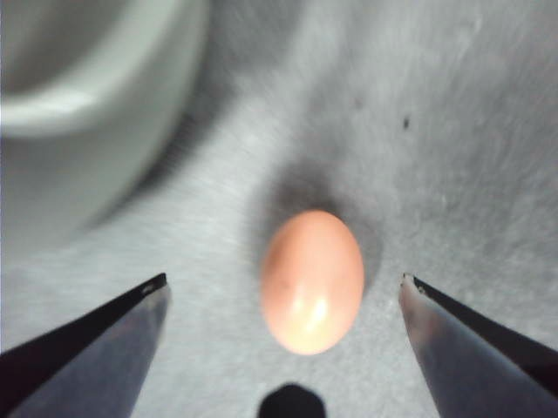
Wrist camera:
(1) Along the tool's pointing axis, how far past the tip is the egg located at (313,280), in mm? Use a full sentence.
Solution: In the pointing direction, the distance still to close between the jaws and the egg located at (313,280) is 19 mm.
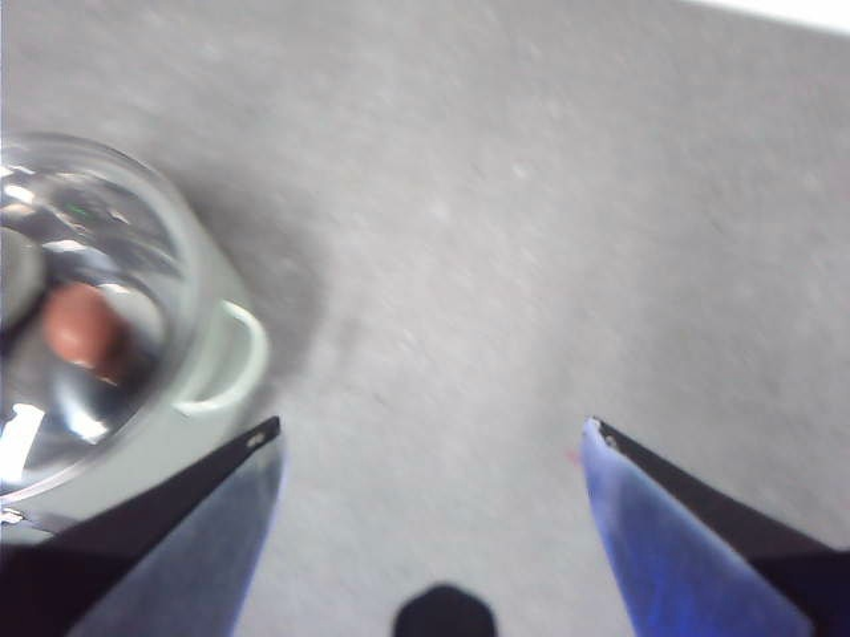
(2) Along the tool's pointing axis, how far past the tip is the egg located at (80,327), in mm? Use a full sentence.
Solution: In the pointing direction, the distance still to close between the jaws and the egg located at (80,327) is 256 mm.
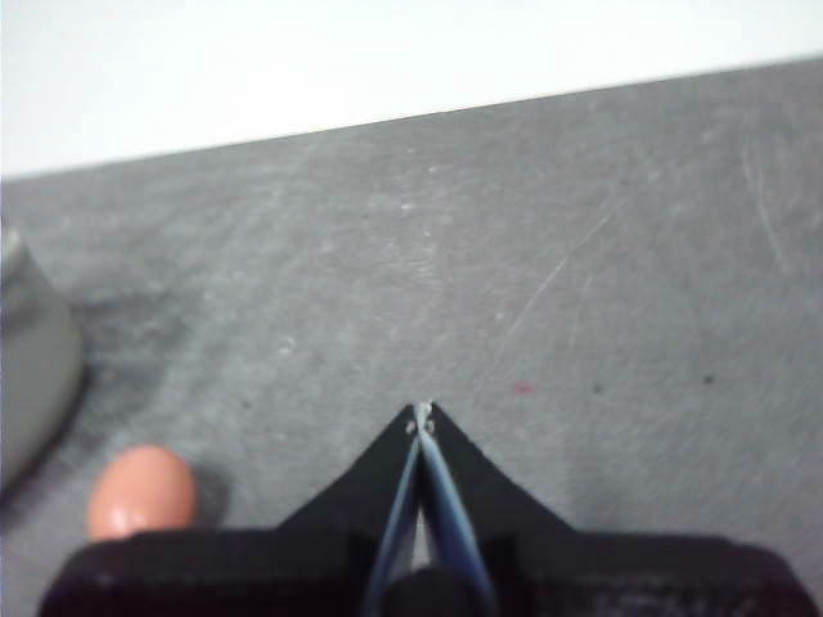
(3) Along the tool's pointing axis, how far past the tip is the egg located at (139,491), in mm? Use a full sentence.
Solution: In the pointing direction, the distance still to close between the jaws and the egg located at (139,491) is 74 mm.
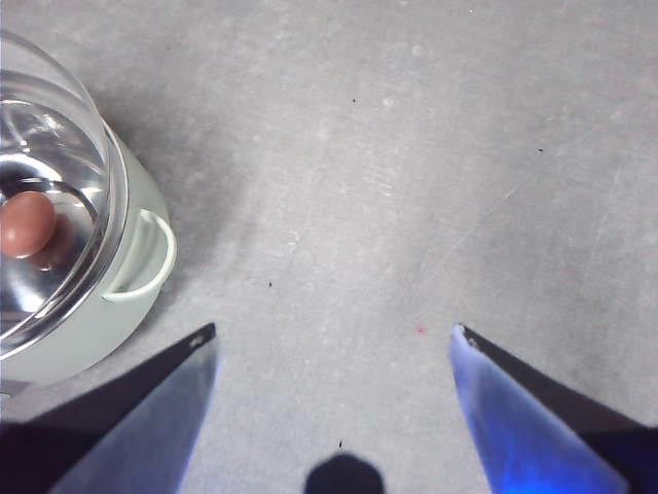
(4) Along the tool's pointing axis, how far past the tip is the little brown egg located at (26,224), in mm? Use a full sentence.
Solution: In the pointing direction, the distance still to close between the jaws and the little brown egg located at (26,224) is 248 mm.
